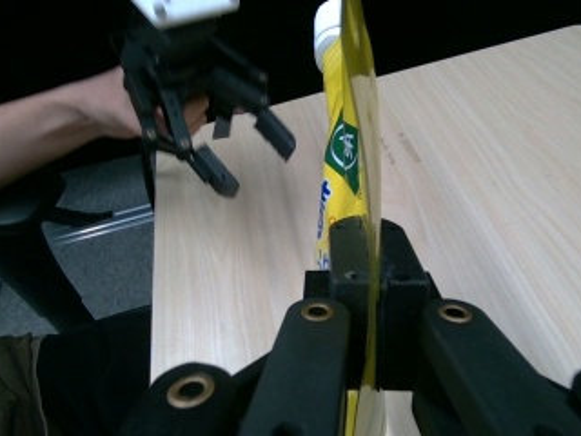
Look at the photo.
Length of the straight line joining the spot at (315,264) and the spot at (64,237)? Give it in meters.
about 1.26 meters
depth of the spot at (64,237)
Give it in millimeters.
about 1361 millimeters
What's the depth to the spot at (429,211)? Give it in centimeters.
about 37 centimeters
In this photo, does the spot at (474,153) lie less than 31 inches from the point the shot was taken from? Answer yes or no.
yes
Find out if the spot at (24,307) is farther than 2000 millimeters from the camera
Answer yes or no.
no
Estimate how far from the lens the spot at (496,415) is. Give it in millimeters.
about 45 millimeters
